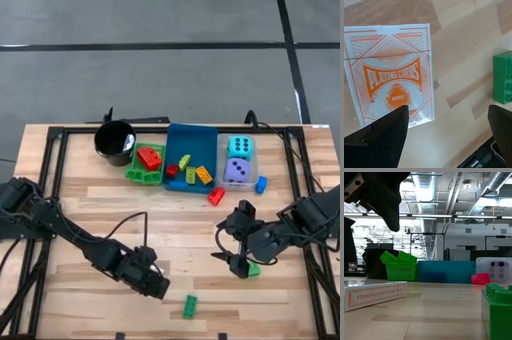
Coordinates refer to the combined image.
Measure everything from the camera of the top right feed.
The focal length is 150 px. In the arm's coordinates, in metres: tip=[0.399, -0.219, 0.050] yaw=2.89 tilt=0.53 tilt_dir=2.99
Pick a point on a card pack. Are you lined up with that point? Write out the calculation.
Card pack: pixel (388, 74)
Where the gripper would land: (427, 95)
Offset right in the image ≈ -0.034 m
Offset up in the image ≈ 0.024 m
Image right, in the arm's axes = (cos(yaw), sin(yaw)) = (cos(2.89), sin(2.89)) = (-0.969, 0.249)
Image up, in the arm's axes = (-sin(yaw), cos(yaw)) = (-0.249, -0.969)
Move = offset right × image right + offset up × image up = -0.034 × (-0.969, 0.249) + 0.024 × (-0.249, -0.969) = (0.027, -0.032) m
New position = tip + move = (0.399, -0.219) + (0.027, -0.032) = (0.426, -0.251) m
Distance to move = √(0.027² + (-0.032)²) = 0.042 m
Lined up (within 0.02 m)? 0.042 ≥ 0.02, so no
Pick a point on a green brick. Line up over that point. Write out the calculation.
Green brick: pixel (508, 76)
Where the gripper would land: (427, 95)
Offset right in the image ≈ 0.110 m
Offset up in the image ≈ 0.006 m
Image right, in the arm's axes = (cos(yaw), sin(yaw)) = (cos(2.89), sin(2.89)) = (-0.969, 0.249)
Image up, in the arm's axes = (-sin(yaw), cos(yaw)) = (-0.249, -0.969)
Move = offset right × image right + offset up × image up = 0.110 × (-0.969, 0.249) + 0.006 × (-0.249, -0.969) = (-0.108, 0.022) m
New position = tip + move = (0.399, -0.219) + (-0.108, 0.022) = (0.291, -0.197) m
Distance to move = √((-0.108)² + 0.022²) = 0.110 m
Lined up to begin with (within 0.02 m)? 0.110 ≥ 0.02, so no
